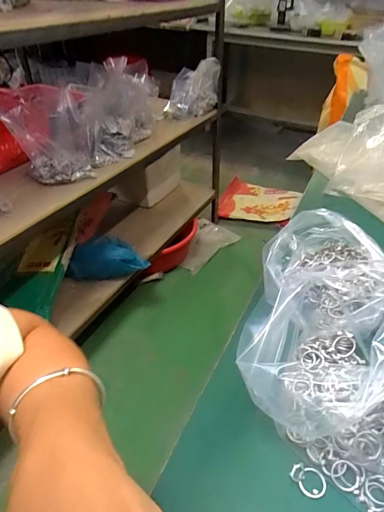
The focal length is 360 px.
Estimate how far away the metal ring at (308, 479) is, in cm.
30.0
